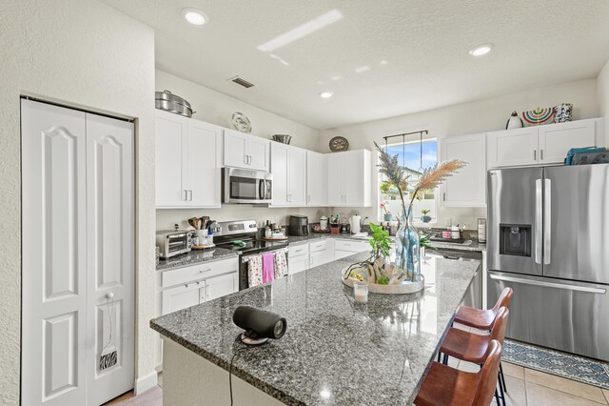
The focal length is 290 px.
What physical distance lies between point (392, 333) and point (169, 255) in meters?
2.18

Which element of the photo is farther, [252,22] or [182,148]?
[182,148]

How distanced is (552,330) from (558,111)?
91.9 inches

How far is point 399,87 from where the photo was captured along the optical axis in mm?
3369

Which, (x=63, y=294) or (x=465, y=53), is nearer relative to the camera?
(x=63, y=294)

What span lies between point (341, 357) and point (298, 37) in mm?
2369

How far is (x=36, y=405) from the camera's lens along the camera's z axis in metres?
1.76

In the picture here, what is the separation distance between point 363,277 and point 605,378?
93.7 inches

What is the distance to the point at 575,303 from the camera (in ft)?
8.75

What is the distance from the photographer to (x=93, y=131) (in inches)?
78.0

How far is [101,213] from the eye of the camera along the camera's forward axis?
2016 millimetres

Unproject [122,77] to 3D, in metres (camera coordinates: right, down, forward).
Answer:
(-1.32, -0.90, 2.07)

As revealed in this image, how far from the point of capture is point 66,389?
1871 millimetres

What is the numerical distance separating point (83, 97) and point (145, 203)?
0.80 meters

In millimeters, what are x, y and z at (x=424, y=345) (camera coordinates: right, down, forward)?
(426, 503, 1016)

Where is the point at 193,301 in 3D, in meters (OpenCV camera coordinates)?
(-1.00, 0.89, 2.59)

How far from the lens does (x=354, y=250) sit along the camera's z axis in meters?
4.30

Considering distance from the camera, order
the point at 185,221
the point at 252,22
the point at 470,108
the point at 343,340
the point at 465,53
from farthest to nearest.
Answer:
1. the point at 470,108
2. the point at 185,221
3. the point at 465,53
4. the point at 252,22
5. the point at 343,340

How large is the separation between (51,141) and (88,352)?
1416 millimetres

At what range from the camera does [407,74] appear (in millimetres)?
3041

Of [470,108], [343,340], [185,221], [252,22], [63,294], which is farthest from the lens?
[470,108]

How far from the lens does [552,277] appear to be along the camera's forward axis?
278 centimetres

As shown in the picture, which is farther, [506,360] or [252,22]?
[506,360]
